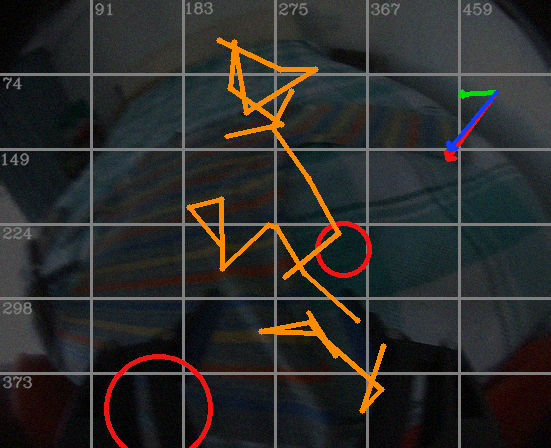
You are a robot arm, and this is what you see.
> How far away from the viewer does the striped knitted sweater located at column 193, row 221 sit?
225 mm
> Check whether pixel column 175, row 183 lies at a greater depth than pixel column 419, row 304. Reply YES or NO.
YES
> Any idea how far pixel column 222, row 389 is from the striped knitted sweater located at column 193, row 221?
174 mm
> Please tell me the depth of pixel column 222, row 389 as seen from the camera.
114 mm
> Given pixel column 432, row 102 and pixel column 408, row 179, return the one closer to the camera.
pixel column 408, row 179
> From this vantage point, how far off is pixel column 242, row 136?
330 mm
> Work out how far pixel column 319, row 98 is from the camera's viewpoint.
355 mm
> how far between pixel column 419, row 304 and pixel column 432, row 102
359 mm
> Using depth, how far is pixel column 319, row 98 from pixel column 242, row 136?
179 mm
